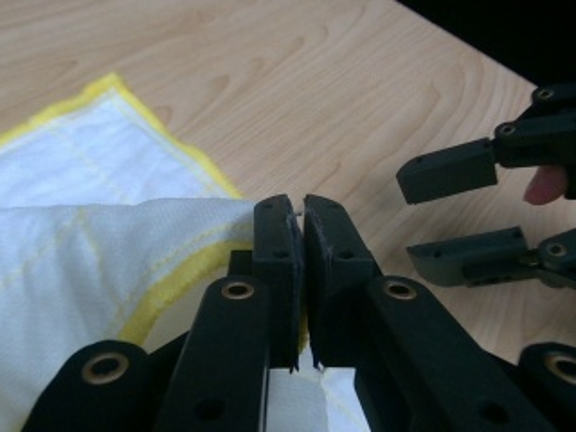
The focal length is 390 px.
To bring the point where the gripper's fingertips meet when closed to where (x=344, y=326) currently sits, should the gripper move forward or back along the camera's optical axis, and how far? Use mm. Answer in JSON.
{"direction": "back", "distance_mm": 33}

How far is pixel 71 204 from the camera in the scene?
16.8 centimetres

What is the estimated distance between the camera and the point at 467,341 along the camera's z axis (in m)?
0.060

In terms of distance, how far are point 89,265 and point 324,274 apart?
107 millimetres

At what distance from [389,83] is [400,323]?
0.265 metres

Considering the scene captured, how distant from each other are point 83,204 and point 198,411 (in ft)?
0.490

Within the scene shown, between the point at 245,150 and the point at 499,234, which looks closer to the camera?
the point at 499,234

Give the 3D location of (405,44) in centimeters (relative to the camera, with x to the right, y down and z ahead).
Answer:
(9.9, -14.6, 33.6)

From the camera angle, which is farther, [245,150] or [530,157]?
[245,150]

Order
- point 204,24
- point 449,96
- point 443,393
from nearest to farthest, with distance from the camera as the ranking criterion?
point 443,393
point 204,24
point 449,96

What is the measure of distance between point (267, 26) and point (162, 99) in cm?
12.1

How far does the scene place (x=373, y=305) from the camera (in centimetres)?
6.9

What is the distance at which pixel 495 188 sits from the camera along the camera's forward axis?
25.8cm

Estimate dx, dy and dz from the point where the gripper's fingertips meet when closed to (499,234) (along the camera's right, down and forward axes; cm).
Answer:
(7.3, 0.0, 3.1)

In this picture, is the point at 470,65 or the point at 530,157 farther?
the point at 470,65

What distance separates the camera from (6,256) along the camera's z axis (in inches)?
5.54

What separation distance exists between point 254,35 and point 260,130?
3.95 inches

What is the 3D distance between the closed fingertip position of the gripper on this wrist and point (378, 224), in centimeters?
11.2

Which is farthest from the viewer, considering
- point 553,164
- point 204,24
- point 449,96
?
point 449,96

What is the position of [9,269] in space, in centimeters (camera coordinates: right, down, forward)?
(-10.6, 2.0, 13.9)

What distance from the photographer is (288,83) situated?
263 millimetres

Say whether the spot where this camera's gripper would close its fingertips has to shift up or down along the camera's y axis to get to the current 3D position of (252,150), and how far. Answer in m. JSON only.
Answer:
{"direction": "up", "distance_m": 0.044}

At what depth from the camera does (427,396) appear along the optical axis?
0.169 ft

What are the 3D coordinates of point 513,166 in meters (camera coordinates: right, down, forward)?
(0.097, -0.022, 0.176)

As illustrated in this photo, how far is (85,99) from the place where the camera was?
0.205 m

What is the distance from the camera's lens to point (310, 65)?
0.282 m

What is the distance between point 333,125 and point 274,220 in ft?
0.558
